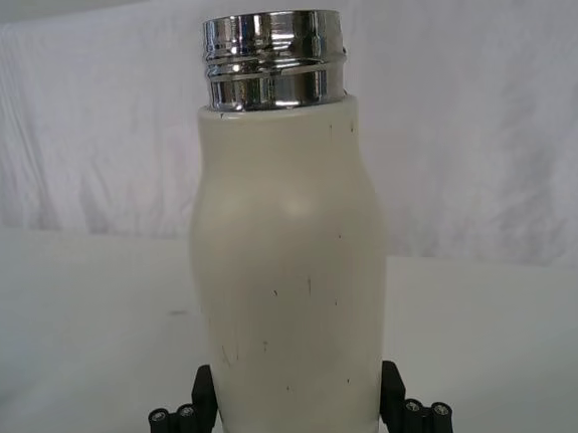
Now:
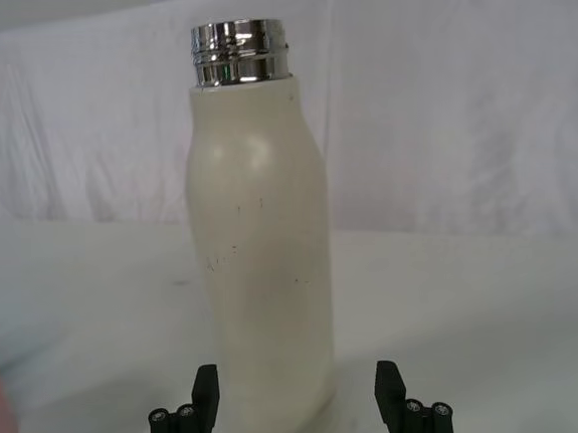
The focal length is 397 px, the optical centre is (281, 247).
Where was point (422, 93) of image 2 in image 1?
[453, 105]
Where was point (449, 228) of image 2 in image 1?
[476, 253]
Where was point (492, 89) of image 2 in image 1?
[532, 103]
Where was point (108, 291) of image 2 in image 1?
[97, 320]
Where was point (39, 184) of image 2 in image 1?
[30, 190]
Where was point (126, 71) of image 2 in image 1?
[125, 72]
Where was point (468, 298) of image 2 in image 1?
[511, 346]
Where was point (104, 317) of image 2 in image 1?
[91, 354]
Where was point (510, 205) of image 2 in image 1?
[545, 230]
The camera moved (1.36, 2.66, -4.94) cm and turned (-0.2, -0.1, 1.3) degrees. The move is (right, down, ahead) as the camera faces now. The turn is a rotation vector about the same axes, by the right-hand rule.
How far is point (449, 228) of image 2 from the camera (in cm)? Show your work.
Same point in image 1: (476, 253)
Lens distortion: small
Corrected for the turn = (476, 253) rotated by (0.2, 0.1, -1.3) degrees = (477, 247)
Parallax in x = 477 − 449 = 28 px
Pixels from centre = 477 − 281 = 196 px
Depth = (focal length × move right − pixels from centre × move ahead) / parallax = (397 × 1.36 − 196 × (-4.94)) / 28 = (539.92 − (-968.24)) / 28 = 1508.16 / 28 = 53.9 cm
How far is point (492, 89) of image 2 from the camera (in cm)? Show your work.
Same point in image 1: (532, 103)
Lens distortion: small
Corrected for the turn = (532, 103) rotated by (0.2, 0.1, -1.3) degrees = (530, 96)
Parallax in x = 530 − 492 = 38 px
Pixels from centre = 530 − 281 = 249 px
Depth = (focal length × move right − pixels from centre × move ahead) / parallax = (397 × 1.36 − 249 × (-4.94)) / 38 = (539.92 − (-1230.06)) / 38 = 1769.98 / 38 = 46.6 cm
